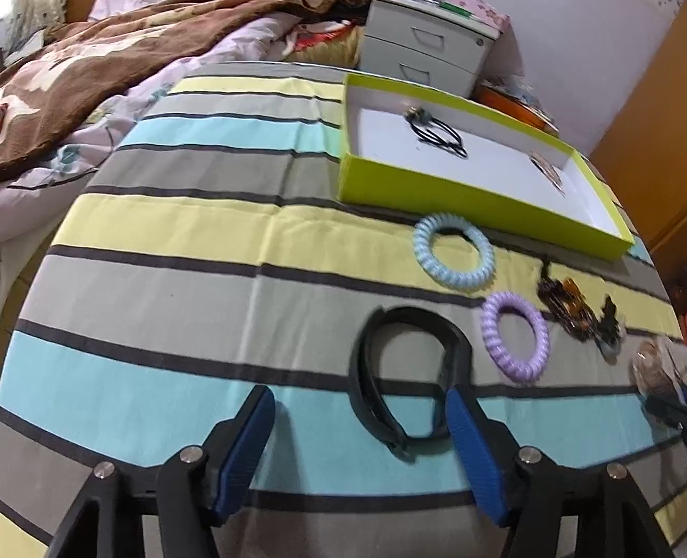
Please tell me the depth of the spot at (442,114) as seen from the camera.
[A] 13.7 centimetres [B] 27.8 centimetres
B
Guess how far the spot at (434,270) is from the lens.
[A] 17.0 centimetres [B] 26.5 centimetres [C] 41.4 centimetres
A
Please tell me the depth of the spot at (434,85) as seen from the camera.
[A] 50.3 centimetres [B] 86.8 centimetres [C] 16.9 centimetres [D] 29.1 centimetres
B
what depth is the spot at (454,309) at
[A] 16.4 centimetres [B] 31.2 centimetres [C] 112.7 centimetres [D] 59.3 centimetres
A
How far from the camera would you say the spot at (229,300) is?
[A] 24.1 centimetres [B] 14.4 centimetres
B
